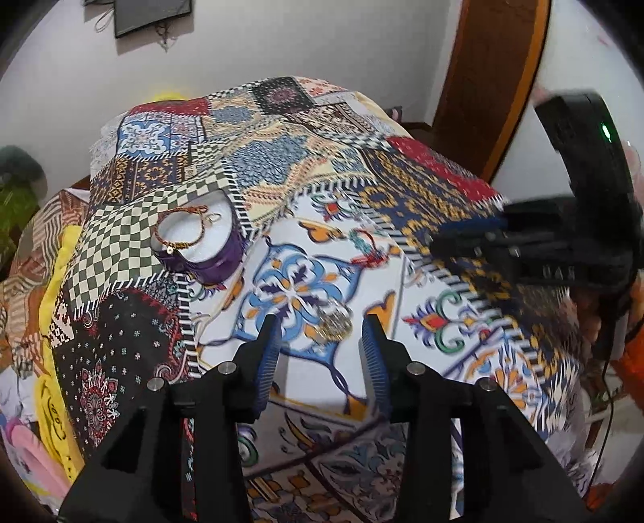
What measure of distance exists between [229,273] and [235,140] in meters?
0.29

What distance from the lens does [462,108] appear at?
1.46 m

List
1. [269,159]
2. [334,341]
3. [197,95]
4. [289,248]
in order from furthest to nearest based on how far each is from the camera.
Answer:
[197,95] → [269,159] → [289,248] → [334,341]

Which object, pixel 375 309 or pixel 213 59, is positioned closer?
pixel 375 309

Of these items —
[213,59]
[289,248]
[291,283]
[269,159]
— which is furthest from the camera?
[213,59]

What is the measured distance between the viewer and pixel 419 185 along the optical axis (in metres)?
0.30

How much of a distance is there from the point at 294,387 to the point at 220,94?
0.86 meters

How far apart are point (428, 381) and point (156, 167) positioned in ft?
1.67

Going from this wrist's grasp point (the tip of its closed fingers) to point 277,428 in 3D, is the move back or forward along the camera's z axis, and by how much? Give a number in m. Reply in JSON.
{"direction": "back", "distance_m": 0.025}

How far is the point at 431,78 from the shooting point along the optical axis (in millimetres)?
1534

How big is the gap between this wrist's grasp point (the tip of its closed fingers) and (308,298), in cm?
4.0

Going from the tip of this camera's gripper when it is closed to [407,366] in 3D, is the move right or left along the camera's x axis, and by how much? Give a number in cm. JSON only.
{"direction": "right", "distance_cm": 2.9}

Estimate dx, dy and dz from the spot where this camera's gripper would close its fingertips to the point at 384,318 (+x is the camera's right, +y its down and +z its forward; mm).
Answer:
(40, 3, 22)

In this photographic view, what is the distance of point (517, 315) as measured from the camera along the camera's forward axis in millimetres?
124

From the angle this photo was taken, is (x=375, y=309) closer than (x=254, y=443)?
No

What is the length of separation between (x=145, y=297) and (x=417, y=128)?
7.811 ft

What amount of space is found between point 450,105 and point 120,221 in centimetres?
223.7

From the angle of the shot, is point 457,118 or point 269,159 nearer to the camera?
point 269,159

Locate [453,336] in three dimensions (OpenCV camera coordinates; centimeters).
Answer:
(7.8, 4.6, 12.9)

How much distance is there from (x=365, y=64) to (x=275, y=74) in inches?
24.94

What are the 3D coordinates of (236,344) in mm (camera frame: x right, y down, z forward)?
(-61, 60, 159)

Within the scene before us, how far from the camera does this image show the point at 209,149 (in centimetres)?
42.8

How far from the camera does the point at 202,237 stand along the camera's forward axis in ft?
0.72

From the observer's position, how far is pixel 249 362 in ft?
0.28

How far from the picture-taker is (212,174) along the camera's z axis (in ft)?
0.98

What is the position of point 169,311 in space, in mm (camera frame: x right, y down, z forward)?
(-145, 49, 197)

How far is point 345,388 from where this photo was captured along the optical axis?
0.12 metres
